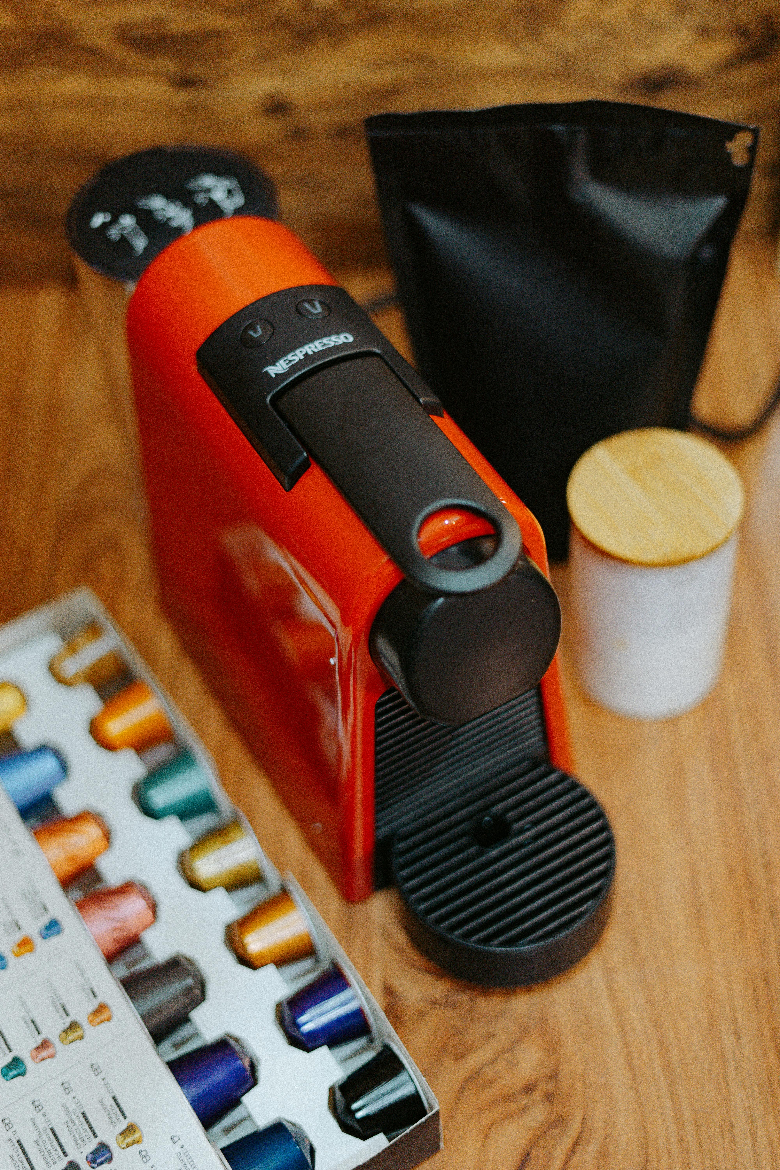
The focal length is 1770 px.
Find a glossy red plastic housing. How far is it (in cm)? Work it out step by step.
Pixel: (277, 549)
Edge pixels: (179, 240), (371, 890)
Size in pixels = √((371 − 179)² + (890 − 240)²) = 678 px
Actual size ≈ 26.0 cm
Distance from the camera = focal length × actual size / size in pixels = 1770 × 26.0 / 678 = 67.9 cm
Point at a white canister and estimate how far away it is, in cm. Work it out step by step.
Pixel: (651, 567)
Edge pixels: (644, 717), (659, 429)
Size in pixels = √((659 − 644)² + (717 − 429)²) = 288 px
Actual size ≈ 11.8 cm
Distance from the camera = focal length × actual size / size in pixels = 1770 × 11.8 / 288 = 72.5 cm
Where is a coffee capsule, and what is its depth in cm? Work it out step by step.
Pixel: (378, 1097)
Edge pixels: (336, 1119), (412, 1080)
Size in pixels = √((412 − 336)² + (1119 − 1080)²) = 85 px
Actual size ≈ 3.1 cm
Distance from the camera = focal length × actual size / size in pixels = 1770 × 3.1 / 85 = 64.6 cm
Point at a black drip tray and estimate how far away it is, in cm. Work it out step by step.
Pixel: (509, 877)
Edge pixels: (420, 948), (598, 803)
Size in pixels = √((598 − 420)² + (948 − 803)²) = 230 px
Actual size ≈ 8.8 cm
Distance from the camera = focal length × actual size / size in pixels = 1770 × 8.8 / 230 = 67.7 cm
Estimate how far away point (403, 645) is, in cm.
58.2
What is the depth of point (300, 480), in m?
0.619
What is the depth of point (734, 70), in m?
0.869
